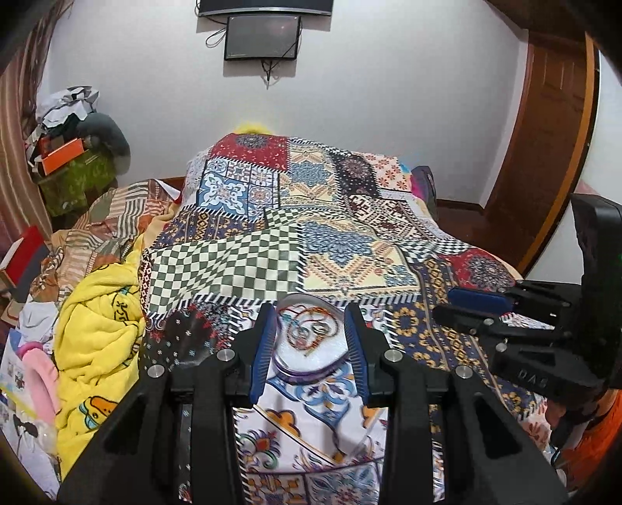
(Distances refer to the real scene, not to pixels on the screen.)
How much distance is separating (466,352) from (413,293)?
128 mm

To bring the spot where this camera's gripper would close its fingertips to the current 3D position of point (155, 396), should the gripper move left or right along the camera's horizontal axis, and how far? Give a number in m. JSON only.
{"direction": "left", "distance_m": 0.048}

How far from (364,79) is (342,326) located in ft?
4.822

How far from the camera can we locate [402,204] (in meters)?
0.703

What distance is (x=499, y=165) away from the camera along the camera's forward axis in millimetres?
1567

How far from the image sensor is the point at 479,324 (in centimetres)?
12.3

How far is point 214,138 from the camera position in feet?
4.190

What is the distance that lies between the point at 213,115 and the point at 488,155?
220.6 cm

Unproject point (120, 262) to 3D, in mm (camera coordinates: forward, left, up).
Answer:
(529, 556, -35)

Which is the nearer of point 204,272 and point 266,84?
point 204,272

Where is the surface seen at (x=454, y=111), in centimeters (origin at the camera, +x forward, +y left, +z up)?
(132.1, -105.8, 103.2)

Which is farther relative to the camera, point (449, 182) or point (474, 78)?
point (449, 182)

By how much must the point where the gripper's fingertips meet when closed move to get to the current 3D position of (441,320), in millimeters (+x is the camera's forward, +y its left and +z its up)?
(24, -97, -17)

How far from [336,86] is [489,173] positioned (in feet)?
5.403

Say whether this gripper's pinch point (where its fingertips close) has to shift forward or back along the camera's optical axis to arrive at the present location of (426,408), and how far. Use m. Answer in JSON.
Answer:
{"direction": "back", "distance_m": 0.078}

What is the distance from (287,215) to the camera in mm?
528

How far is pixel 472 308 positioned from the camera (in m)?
0.158

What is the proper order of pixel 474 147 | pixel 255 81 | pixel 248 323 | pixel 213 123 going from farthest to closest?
pixel 474 147 > pixel 213 123 > pixel 255 81 > pixel 248 323

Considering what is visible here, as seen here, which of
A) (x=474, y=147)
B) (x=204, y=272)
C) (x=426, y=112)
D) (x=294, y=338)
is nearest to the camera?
(x=294, y=338)

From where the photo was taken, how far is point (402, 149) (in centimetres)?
151.4

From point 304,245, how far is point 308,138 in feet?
4.127

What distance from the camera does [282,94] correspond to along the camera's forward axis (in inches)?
46.38

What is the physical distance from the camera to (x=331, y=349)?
0.781 ft

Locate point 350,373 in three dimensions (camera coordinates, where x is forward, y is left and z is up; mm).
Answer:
(238, -43, -136)

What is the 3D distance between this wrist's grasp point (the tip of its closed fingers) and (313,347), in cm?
12.8

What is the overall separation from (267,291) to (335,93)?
136.2cm

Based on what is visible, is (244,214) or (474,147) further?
(474,147)
